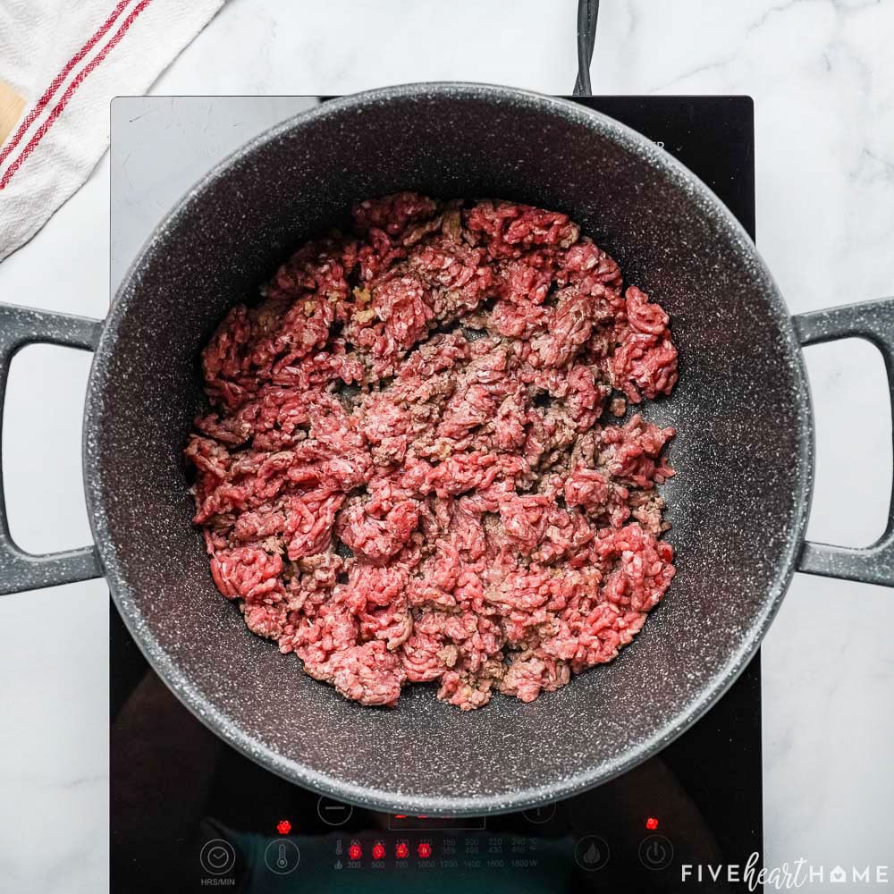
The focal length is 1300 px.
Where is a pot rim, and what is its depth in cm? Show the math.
Pixel: (383, 795)
Edges: (298, 784), (609, 119)
Span in the image = sqrt((609 - 298)^2 + (784 - 119)^2) = 734 px
Real span ≈ 26.9 cm
Distance from the camera = focal length * real span / span in the image = 1300 * 26.9 / 734 = 47.6 cm
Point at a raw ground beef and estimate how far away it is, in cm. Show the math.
Pixel: (440, 454)
Edges: (390, 704), (468, 204)
Span in the image = sqrt((468 - 390)^2 + (704 - 204)^2) = 506 px
Real span ≈ 21.2 cm
Distance from the camera = focal length * real span / span in the image = 1300 * 21.2 / 506 = 54.5 cm
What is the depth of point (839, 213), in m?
0.596
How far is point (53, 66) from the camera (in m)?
0.589
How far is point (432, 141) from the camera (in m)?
0.513
